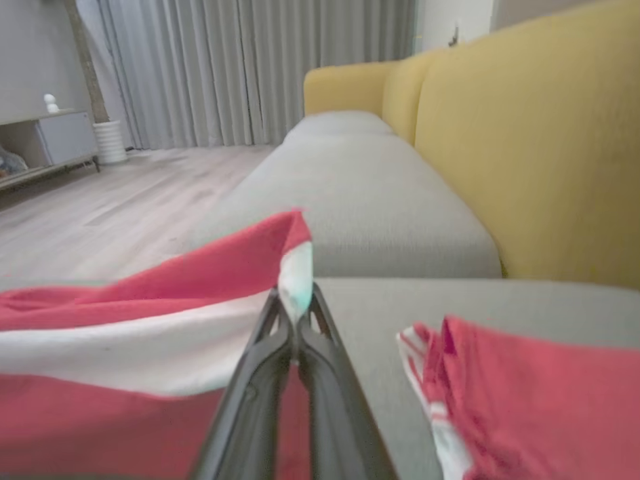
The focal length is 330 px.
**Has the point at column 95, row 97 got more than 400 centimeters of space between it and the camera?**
no

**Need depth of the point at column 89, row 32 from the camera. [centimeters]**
It's about 295.4 centimeters away.

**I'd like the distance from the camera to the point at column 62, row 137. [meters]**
2.312 meters or so.

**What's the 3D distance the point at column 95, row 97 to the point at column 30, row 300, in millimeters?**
Close to 3427 millimeters.

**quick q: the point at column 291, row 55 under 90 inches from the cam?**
no

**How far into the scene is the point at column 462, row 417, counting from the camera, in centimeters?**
17.4 centimeters or so.

